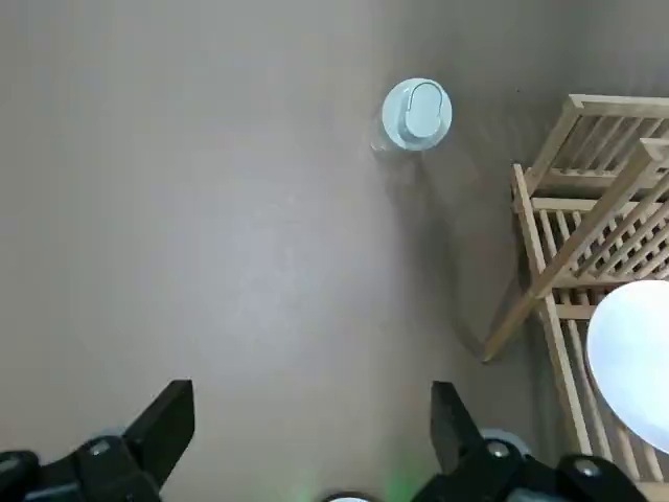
1. how far away is the surface at [200, 288] from the camera in this shot
[m] Round it. Use a full sentence.
The distance between the lens and the surface at [200, 288] is 0.63 m.
2. Estimate, in the real 3D scene, the distance from the surface at [491, 286] to the surface at [283, 263]. [m] Round it. Use a full sentence.
The estimated distance from the surface at [283, 263] to the surface at [491, 286] is 0.32 m.
3. In three-dimensional space, how far apart are the surface at [454, 84] and the surface at [200, 288]? [m] Round it. Use a full sentence.
The surface at [454, 84] and the surface at [200, 288] sit about 0.48 m from each other.
4. What's the distance from my viewpoint to the surface at [317, 187]? [m] Round it. Use a full sentence.
In camera coordinates, the surface at [317, 187] has a depth of 0.59 m.
5. What depth would a depth sensor at the camera report for the surface at [283, 263]? [m] Round it. Use a full sentence.
The camera's distance to the surface at [283, 263] comes out to 0.62 m.
6. What depth does the camera see the surface at [491, 286] at? [m] Round it. Use a full sentence.
Relative to the camera, the surface at [491, 286] sits at a depth of 0.62 m.
7. how far is it the surface at [317, 187] to the surface at [22, 233]
[m] Round it. Use a full sentence.
The segment joining the surface at [317, 187] and the surface at [22, 233] has a length of 0.45 m.
